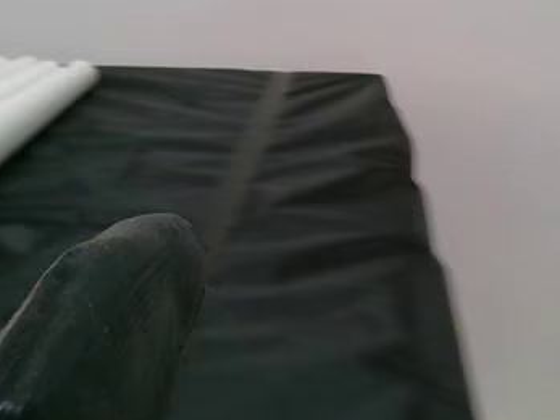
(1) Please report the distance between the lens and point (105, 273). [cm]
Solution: approximately 7.8 cm
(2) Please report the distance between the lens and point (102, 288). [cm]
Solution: approximately 7.5 cm
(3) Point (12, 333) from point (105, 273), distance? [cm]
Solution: approximately 1.2 cm
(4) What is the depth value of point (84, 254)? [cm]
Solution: approximately 8.2 cm
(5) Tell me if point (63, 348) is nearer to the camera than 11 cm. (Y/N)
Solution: Y
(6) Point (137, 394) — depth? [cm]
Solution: approximately 7.6 cm
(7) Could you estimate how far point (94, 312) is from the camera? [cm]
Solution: approximately 7.2 cm
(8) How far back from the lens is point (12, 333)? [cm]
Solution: approximately 7.0 cm
